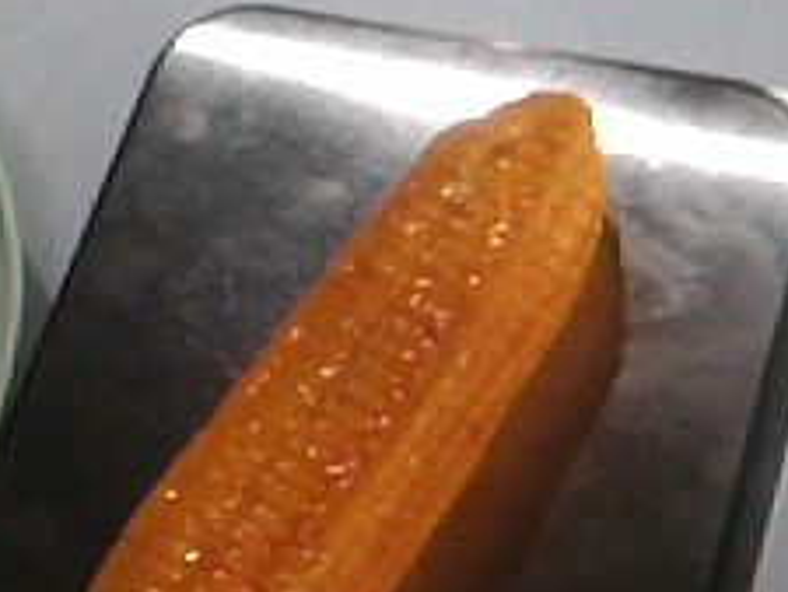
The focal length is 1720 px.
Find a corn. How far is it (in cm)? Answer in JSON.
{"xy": [250, 572], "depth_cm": 26.9}
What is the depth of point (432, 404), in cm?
27.9
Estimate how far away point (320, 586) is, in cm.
27.1
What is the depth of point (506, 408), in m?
0.299
